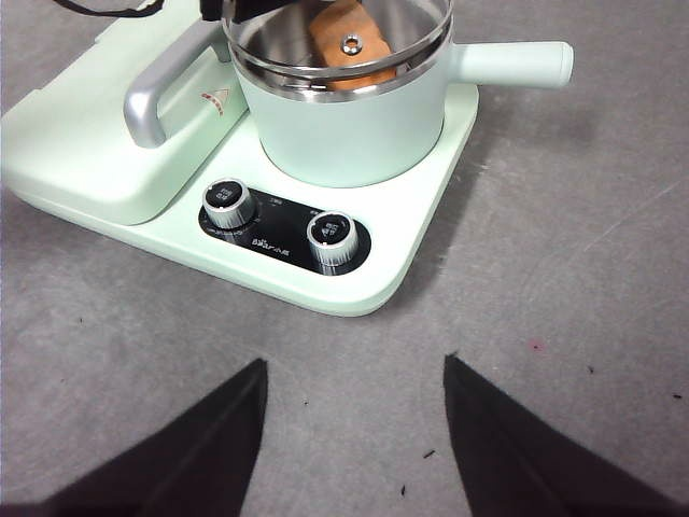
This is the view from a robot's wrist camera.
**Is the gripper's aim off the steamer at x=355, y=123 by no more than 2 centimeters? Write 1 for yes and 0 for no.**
0

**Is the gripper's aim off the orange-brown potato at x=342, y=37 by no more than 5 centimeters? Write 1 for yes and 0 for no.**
0

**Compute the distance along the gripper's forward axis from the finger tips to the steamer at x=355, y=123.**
I'd say 0.220 meters.

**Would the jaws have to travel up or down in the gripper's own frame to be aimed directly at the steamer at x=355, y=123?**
Move up.

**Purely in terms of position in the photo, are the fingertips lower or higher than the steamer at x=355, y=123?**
The fingertips are lower in the photo.

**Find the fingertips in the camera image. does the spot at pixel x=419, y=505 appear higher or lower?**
In the camera image, the spot at pixel x=419, y=505 appears lower than the fingertips.

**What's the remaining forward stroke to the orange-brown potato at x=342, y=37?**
0.264 meters forward.

